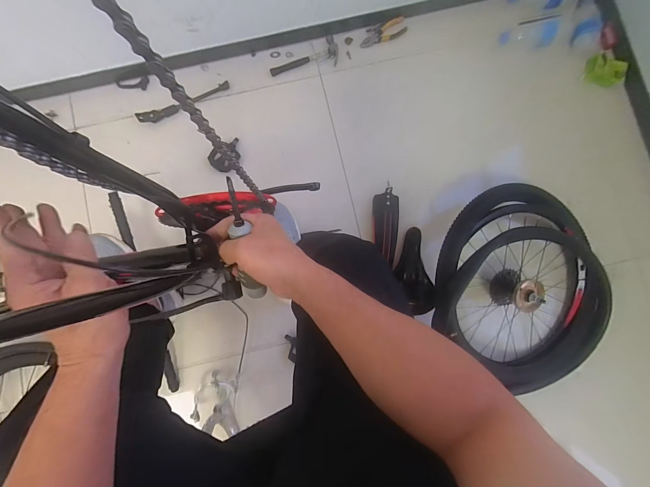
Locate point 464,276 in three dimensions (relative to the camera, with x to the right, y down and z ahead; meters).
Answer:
(0.316, 0.074, 0.681)

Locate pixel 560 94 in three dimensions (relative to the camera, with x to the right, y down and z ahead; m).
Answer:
(0.743, -0.471, 0.949)

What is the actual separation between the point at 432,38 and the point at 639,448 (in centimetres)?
137.6

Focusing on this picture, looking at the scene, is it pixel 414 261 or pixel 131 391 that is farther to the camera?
pixel 414 261

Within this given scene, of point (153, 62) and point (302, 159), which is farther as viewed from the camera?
point (302, 159)

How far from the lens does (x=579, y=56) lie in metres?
0.89

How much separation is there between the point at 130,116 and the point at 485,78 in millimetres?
1110

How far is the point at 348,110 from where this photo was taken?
3.076ft

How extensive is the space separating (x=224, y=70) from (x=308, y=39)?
0.28 meters

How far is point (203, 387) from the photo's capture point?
83.5 cm

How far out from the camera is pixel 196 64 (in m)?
0.94

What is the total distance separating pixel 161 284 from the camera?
0.898 feet

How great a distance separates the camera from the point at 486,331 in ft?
2.66

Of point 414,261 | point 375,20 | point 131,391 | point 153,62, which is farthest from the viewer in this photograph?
point 375,20

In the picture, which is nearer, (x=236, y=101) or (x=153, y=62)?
(x=153, y=62)

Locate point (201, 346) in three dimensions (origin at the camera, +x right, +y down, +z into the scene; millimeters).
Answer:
(-364, 304, 885)

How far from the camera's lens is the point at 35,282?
25.7 centimetres

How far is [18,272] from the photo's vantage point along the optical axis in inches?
9.94

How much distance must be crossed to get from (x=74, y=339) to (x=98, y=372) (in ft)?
0.12

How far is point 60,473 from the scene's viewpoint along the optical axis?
23.9 centimetres

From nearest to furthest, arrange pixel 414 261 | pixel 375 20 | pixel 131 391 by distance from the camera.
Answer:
pixel 131 391 < pixel 414 261 < pixel 375 20

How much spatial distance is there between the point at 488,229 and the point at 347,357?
0.58 m

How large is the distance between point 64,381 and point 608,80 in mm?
1259
